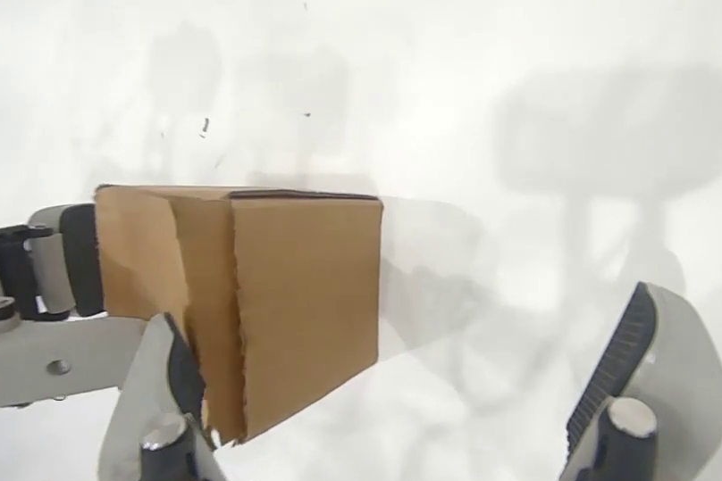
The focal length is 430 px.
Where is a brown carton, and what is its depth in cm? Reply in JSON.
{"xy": [266, 278], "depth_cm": 13.8}
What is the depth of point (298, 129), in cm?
20.6
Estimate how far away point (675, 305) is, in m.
0.09
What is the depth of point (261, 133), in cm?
22.0
